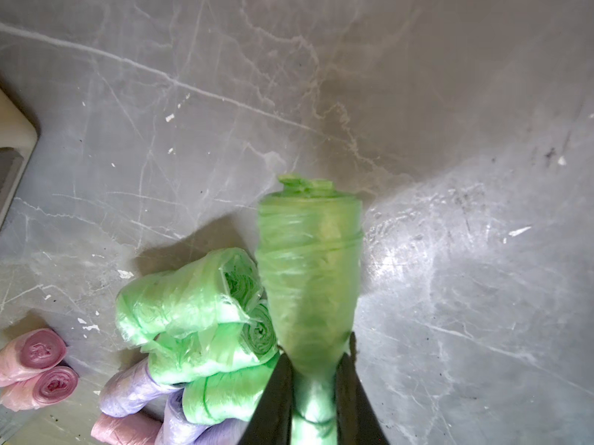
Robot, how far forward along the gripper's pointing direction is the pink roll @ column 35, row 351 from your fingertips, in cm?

10.9 cm

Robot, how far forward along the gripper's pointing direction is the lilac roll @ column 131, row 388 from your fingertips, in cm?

6.9 cm

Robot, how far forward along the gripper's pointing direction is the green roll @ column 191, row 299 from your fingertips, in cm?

4.7 cm

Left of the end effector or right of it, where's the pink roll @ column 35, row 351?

left

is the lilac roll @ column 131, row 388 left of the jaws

yes

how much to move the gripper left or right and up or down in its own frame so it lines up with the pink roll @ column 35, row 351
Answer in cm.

left 28.0 cm, down 13.4 cm

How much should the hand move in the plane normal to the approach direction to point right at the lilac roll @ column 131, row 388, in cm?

left 15.3 cm, down 12.5 cm

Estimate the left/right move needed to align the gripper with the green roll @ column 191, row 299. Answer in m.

left 0.068 m

